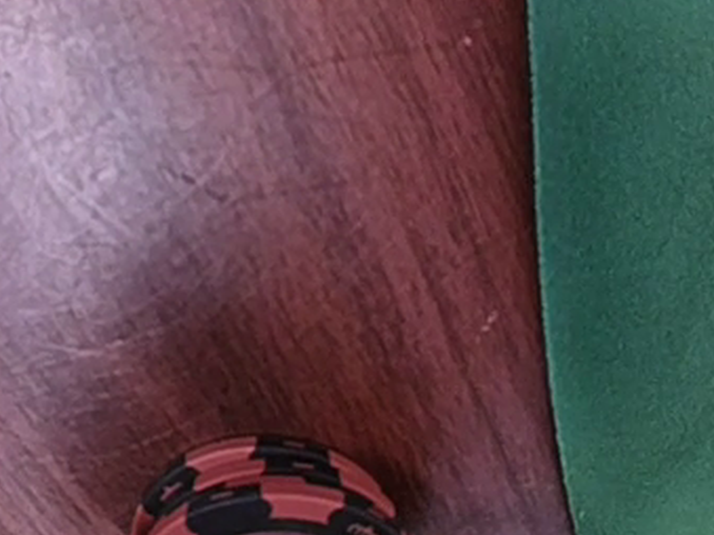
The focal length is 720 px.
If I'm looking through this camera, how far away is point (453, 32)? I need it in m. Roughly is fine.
About 0.08 m from the camera.
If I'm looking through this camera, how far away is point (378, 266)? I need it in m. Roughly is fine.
About 0.09 m from the camera.
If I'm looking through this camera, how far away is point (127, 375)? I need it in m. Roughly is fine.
About 0.09 m from the camera.
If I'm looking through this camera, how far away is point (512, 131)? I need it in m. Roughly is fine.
About 0.09 m from the camera.
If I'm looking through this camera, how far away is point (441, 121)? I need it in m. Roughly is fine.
About 0.08 m from the camera.
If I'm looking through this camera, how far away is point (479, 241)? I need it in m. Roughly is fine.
About 0.09 m from the camera.
